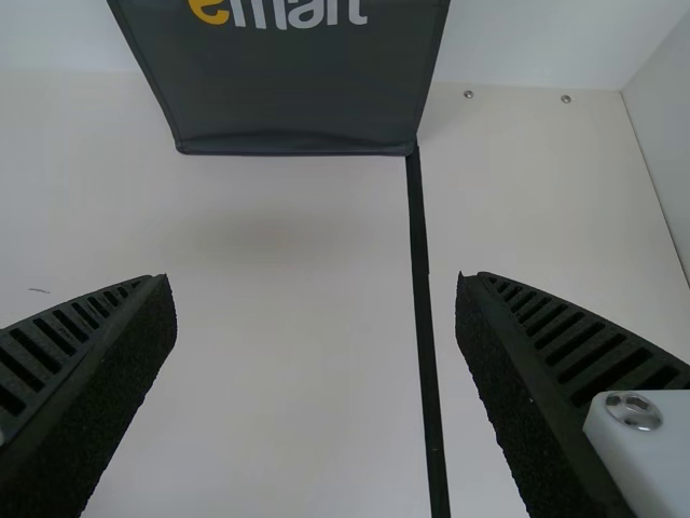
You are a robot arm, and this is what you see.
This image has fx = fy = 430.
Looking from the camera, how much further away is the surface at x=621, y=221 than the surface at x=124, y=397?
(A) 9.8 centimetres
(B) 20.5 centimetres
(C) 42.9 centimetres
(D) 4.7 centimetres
C

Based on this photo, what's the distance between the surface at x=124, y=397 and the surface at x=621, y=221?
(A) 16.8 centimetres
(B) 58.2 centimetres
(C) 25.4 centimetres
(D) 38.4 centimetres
B

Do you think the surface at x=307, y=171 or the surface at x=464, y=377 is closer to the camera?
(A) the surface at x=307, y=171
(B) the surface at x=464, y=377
B

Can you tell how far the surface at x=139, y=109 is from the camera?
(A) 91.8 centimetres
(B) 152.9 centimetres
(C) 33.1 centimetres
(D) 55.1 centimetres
D

